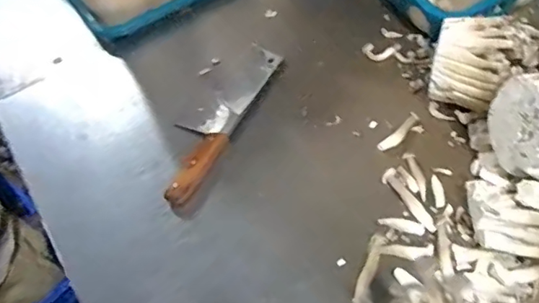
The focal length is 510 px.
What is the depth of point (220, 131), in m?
0.77
